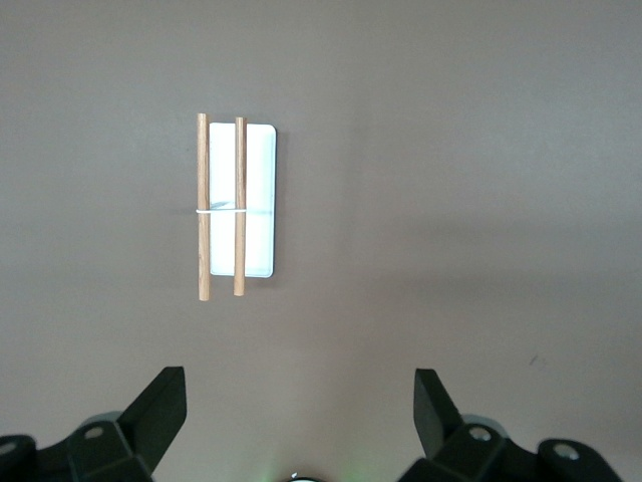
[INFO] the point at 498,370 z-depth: 26.1 inches
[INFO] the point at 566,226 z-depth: 24.4 inches
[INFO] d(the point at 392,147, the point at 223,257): 12.8 inches
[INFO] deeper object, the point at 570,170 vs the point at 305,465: the point at 305,465
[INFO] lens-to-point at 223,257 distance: 25.2 inches
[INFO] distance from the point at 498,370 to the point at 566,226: 10.4 inches
